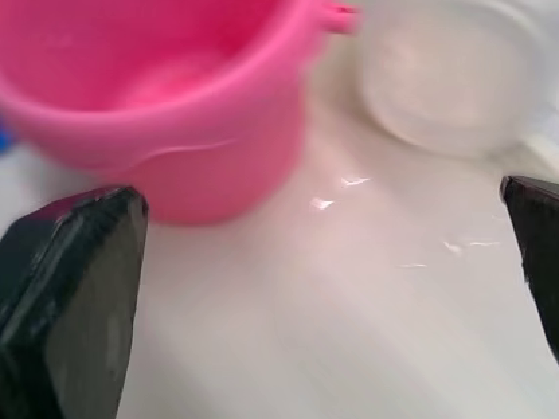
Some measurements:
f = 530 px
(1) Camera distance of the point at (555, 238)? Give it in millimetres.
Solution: 79 mm
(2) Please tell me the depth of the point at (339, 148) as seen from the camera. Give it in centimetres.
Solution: 22.8 cm
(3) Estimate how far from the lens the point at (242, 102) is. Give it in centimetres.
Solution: 14.2 cm
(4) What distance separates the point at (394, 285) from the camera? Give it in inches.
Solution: 7.9 in
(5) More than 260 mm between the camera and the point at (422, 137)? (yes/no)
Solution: no
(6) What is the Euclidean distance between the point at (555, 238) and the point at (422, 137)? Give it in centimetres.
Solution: 12.8 cm
